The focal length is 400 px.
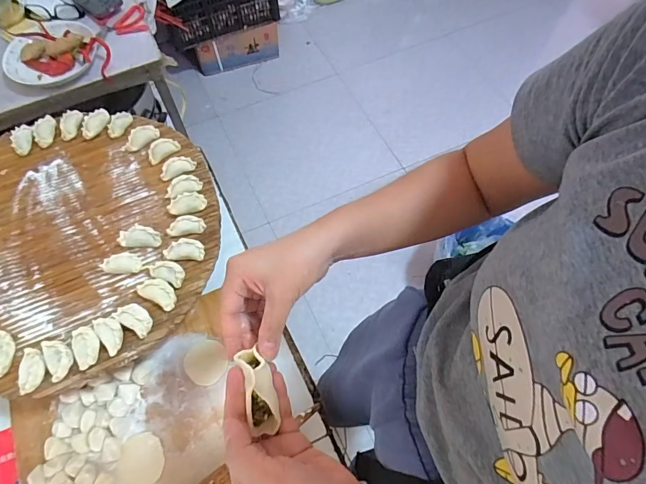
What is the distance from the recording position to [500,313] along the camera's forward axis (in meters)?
0.283

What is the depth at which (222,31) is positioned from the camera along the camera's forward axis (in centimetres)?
177.1

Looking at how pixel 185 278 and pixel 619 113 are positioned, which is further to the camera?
pixel 185 278

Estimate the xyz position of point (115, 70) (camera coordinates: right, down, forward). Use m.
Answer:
(-0.463, -0.382, 0.844)

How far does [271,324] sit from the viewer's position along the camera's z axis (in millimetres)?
324

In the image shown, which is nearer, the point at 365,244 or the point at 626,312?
the point at 626,312

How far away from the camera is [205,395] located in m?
0.588

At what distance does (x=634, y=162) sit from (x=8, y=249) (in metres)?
0.734

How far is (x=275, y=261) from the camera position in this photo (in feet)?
1.082

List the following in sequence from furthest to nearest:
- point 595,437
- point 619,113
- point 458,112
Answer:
point 458,112 → point 619,113 → point 595,437

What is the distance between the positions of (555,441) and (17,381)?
0.587 meters

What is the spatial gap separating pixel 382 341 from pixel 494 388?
0.223 m

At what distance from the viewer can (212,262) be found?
1.872 ft

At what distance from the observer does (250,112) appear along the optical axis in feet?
5.989

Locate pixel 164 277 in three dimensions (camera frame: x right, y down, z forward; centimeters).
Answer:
(-22.4, 4.9, 54.0)

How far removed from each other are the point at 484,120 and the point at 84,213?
68.36 inches

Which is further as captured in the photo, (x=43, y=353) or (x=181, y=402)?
(x=181, y=402)

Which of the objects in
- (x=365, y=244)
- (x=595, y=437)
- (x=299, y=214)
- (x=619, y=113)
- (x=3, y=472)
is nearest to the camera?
(x=595, y=437)

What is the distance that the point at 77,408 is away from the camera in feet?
1.803

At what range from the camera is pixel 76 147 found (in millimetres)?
650

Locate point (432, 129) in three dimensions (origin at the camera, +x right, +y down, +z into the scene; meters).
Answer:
(0.473, -0.496, 1.769)

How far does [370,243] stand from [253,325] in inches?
5.20

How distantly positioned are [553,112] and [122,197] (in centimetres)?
58.6
